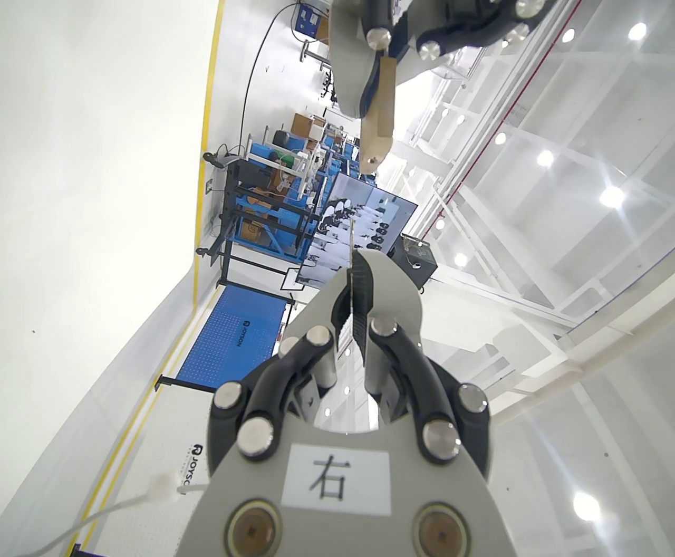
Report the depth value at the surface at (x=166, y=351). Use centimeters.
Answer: Roughly 256.9 cm.
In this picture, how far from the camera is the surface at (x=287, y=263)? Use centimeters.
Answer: Roughly 309.9 cm.
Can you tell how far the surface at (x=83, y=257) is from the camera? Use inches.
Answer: Roughly 9.8 in.
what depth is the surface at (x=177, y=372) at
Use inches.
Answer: Roughly 105.5 in.
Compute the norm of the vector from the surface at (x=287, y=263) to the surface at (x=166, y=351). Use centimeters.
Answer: Roughly 160.2 cm.
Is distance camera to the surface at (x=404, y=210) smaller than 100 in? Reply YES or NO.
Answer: YES.
